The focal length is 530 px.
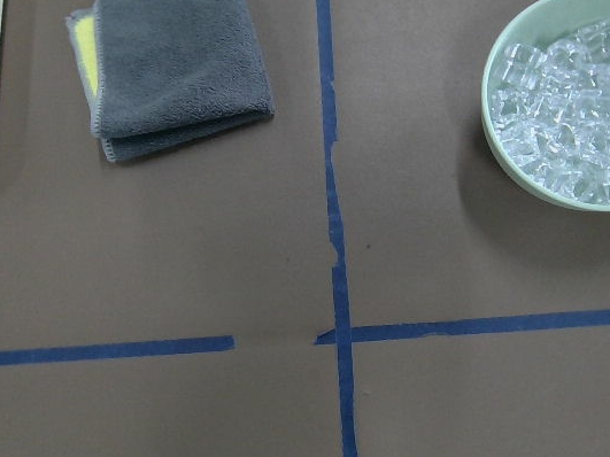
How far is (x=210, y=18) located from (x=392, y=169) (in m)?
0.167

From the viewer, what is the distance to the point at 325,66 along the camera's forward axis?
1.246 ft

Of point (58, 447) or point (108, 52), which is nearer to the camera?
point (58, 447)

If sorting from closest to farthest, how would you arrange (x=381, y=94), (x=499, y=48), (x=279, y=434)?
(x=499, y=48)
(x=279, y=434)
(x=381, y=94)

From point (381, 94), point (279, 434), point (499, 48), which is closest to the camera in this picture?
point (499, 48)

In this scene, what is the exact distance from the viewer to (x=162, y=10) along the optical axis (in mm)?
388

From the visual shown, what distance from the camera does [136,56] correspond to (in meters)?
0.381

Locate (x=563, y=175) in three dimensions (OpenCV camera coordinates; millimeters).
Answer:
(154, -32, 312)

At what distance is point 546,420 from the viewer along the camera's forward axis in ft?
1.056

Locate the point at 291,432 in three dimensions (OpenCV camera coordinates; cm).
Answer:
(-0.9, 13.0, 33.7)

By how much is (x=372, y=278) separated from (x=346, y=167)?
3.09 inches

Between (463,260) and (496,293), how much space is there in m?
0.030

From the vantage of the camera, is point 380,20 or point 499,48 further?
point 380,20

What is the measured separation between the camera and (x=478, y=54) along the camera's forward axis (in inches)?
14.56

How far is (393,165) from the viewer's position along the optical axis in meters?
0.361

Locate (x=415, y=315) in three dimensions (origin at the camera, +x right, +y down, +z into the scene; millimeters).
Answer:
(72, 57, 342)

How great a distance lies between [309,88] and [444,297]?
0.172 m

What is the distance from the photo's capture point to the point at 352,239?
355 mm

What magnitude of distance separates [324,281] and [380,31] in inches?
7.20

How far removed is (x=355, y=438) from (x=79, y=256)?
0.730 feet

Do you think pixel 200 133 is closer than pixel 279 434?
No

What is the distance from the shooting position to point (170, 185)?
0.375 meters

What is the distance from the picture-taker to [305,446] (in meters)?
0.335
